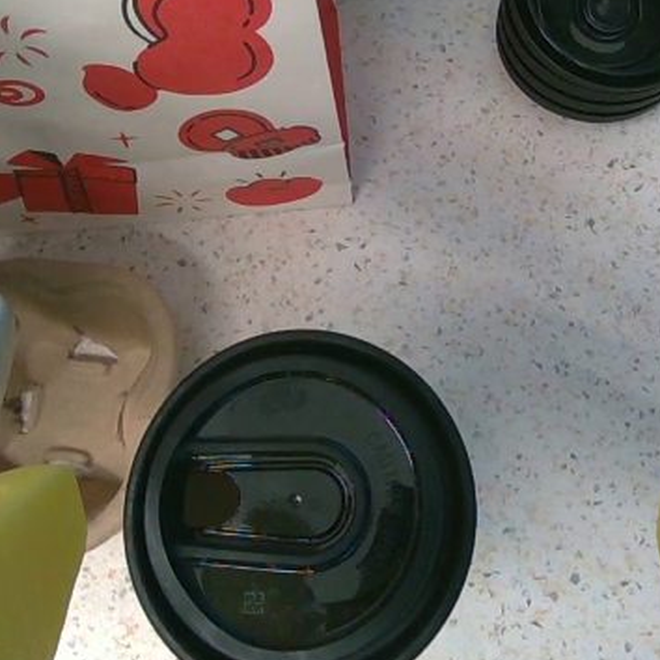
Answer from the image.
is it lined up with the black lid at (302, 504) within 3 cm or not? No.
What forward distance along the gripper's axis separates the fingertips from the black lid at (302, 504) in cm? 6.0
